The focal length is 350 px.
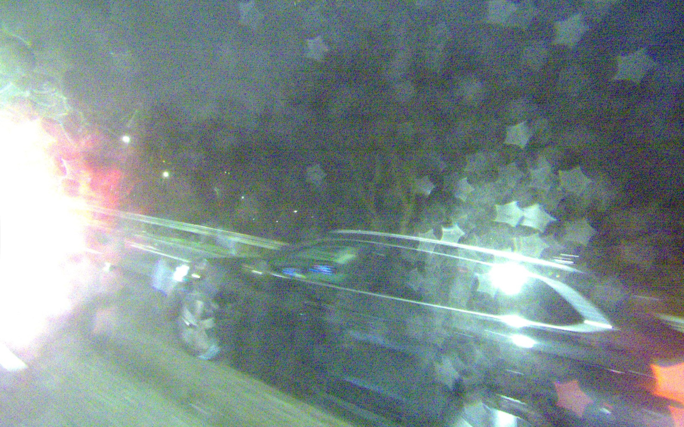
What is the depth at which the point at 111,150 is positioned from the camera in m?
30.3

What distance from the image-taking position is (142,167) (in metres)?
30.7

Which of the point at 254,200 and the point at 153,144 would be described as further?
the point at 153,144

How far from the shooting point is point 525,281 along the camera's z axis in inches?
90.9

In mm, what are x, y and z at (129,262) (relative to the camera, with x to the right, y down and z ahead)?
(-5036, 881, 8262)

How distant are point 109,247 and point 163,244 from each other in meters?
3.36

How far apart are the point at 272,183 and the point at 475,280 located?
697 inches

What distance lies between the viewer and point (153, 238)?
45.0ft

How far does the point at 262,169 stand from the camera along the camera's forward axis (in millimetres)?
18074

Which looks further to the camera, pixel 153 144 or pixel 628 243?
pixel 153 144

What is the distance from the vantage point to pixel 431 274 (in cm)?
244

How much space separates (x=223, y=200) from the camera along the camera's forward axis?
1881cm

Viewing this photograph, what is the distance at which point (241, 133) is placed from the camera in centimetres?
3294

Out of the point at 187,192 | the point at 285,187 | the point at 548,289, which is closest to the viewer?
the point at 548,289

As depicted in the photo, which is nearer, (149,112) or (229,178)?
(229,178)

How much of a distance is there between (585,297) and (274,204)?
17.5 meters

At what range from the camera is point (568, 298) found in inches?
84.3

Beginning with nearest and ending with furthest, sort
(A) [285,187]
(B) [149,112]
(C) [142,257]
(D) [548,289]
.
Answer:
(D) [548,289] < (C) [142,257] < (A) [285,187] < (B) [149,112]

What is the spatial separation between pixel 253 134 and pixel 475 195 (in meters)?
28.6

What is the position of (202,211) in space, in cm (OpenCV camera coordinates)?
(-787, -63, 1968)

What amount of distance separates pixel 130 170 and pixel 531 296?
3504cm

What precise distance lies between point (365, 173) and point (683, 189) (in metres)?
10.9

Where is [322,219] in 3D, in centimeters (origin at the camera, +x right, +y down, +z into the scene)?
(-94, -14, 1557)
